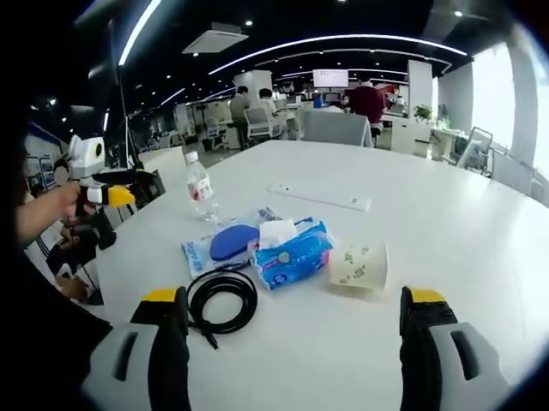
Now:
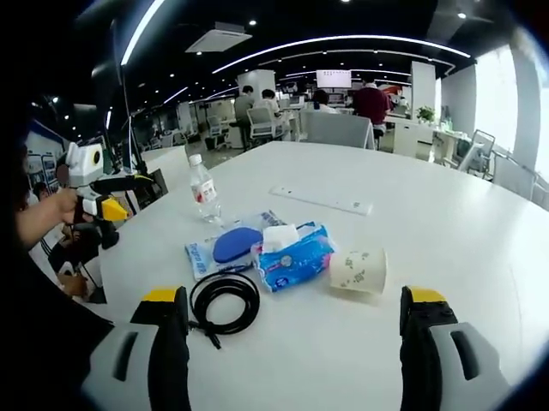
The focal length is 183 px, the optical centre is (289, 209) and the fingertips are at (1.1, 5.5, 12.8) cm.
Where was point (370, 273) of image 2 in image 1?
[370, 268]
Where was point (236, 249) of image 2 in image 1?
[233, 247]
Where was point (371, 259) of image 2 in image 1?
[372, 253]
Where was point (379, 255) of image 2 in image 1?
[380, 249]
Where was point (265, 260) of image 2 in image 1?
[262, 257]
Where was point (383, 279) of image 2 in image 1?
[384, 274]
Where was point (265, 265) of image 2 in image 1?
[262, 261]
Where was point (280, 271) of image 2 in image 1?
[277, 268]
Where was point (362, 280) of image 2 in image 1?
[363, 275]
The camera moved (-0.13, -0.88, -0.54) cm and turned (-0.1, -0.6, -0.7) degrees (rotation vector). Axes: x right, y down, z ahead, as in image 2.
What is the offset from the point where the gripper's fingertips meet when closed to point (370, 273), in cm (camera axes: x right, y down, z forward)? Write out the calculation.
Match in image 1: (370, 268)
Lens distortion: too large to triangulate
Depth by eye ~ 22.7 cm
Right of the camera ~ 11.3 cm
Down from the camera ~ 9.0 cm
From the fingertips = (right, down, depth) - fingertips = (11.3, 9.0, 22.7) - (1.1, 5.5, 12.8) = (10.2, 3.5, 9.9) cm
Between the fingers? no
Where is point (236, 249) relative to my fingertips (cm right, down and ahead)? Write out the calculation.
Match in image 1: (233, 247)
Lens distortion: small
Corrected for the turn = (233, 247) rotated by (0.1, 0.6, 0.7) degrees = (235, 246)
Parallax in y = 246 - 249 = -3 px, too small to triangulate
Depth by eye ~ 35.5 cm
Right of the camera ~ -10.8 cm
Down from the camera ~ 8.2 cm
From the fingertips = (right, down, depth) - fingertips = (-10.8, 8.2, 35.5) - (1.1, 5.5, 12.8) = (-11.9, 2.7, 22.7) cm
Between the fingers? no
